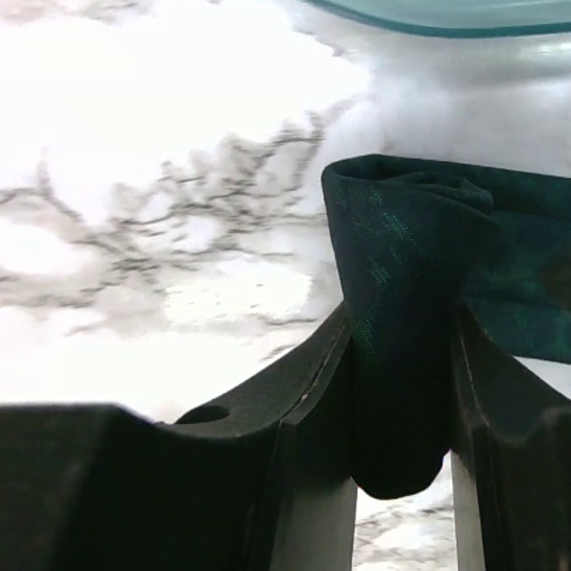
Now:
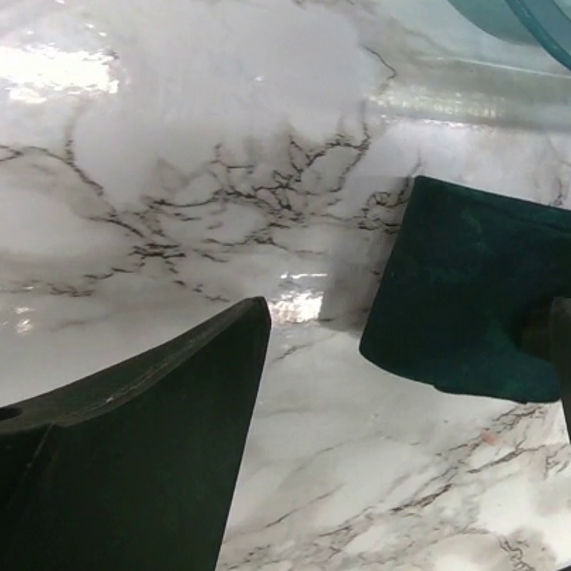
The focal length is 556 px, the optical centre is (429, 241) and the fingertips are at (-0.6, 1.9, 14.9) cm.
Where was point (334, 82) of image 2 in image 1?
[271, 76]
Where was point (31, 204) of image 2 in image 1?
[29, 235]
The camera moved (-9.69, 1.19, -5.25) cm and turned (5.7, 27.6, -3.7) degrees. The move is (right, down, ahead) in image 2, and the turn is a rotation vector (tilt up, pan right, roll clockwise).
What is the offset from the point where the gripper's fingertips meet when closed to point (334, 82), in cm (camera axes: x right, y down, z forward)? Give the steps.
In image 1: (271, 76)
Lens distortion: small
With the camera's turn undone = (271, 76) rotated by (-5.7, -27.6, 3.7) degrees = (-71, 72)
Disparity in x = -71 - 334 = -405 px
Pixels from centre = -71 - 429 = -500 px
Depth = (focal length * move right - pixels from centre * move ahead) / disparity = (556 * (-9.69) - (-500) * (-5.25)) / (-405) = (-5387.64 - 2625) / (-405) = -8012.64 / (-405) = 19.8 cm
Right of the camera = (x - centre x) * depth / focal length = (334 - 429) * 19.8 / 556 = -3.4 cm
Down from the camera = (y - centre y) * depth / focal length = (82 - 241) * 19.8 / 556 = -5.7 cm
Offset = (right, down, depth) - fingertips = (-3.4, -5.7, 19.8) - (-0.6, 1.9, 14.9) = (-2.8, -7.6, 4.9) cm
If I closed now, would that point be between the fingertips? no
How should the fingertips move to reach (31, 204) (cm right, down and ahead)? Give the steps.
In image 1: (29, 235)
Lens distortion: small
With the camera's turn undone = (29, 235) rotated by (-5.7, -27.6, 3.7) degrees = (-679, 249)
Disparity in x = -679 - 31 = -710 px
Pixels from centre = -679 - 429 = -1108 px
Depth = (focal length * move right - pixels from centre * move ahead) / disparity = (556 * (-9.69) - (-1108) * (-5.25)) / (-710) = (-5387.64 - 5817) / (-710) = -11204.64 / (-710) = 15.8 cm
Right of the camera ~ -11.5 cm
Down from the camera ~ -1.1 cm
Offset = (right, down, depth) - fingertips = (-11.5, -1.1, 15.8) - (-0.6, 1.9, 14.9) = (-10.9, -3.0, 0.9) cm
If I closed now, would that point be between the fingertips? no
